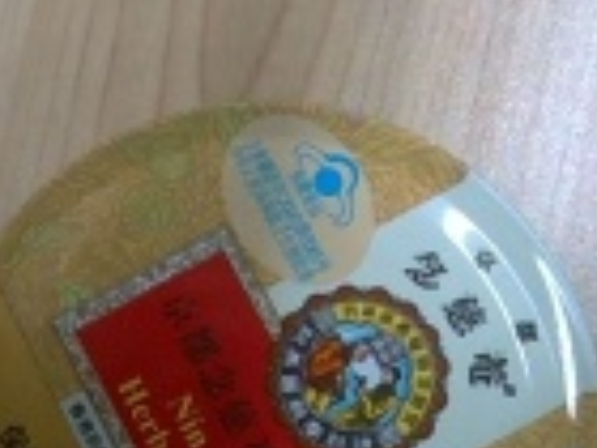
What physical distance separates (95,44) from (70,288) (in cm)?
4.3

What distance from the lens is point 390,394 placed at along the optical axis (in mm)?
93

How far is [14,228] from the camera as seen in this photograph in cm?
9.6

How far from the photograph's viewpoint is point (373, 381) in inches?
3.68

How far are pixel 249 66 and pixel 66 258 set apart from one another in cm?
4.2

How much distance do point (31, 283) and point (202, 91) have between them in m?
0.040

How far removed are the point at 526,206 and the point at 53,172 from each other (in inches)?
2.43

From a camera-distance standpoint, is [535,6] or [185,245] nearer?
[185,245]

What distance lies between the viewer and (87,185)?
3.81 inches

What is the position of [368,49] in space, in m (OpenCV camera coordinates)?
(0.009, -0.023, 0.124)

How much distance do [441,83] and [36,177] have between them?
5.5 centimetres

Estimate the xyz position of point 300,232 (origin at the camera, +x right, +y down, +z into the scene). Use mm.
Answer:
(0, 1, 95)

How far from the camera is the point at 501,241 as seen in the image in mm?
96

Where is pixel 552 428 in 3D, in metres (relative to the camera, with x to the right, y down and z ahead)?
(0.025, 0.020, 0.094)

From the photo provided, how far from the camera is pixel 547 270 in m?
0.096

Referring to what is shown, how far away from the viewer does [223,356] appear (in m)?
0.093

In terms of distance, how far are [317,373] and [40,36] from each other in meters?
0.063

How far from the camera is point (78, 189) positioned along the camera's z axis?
0.097 metres

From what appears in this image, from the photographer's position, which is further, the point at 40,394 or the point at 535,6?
the point at 535,6

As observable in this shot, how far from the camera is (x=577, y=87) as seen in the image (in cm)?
12.5

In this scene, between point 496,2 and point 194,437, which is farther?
point 496,2
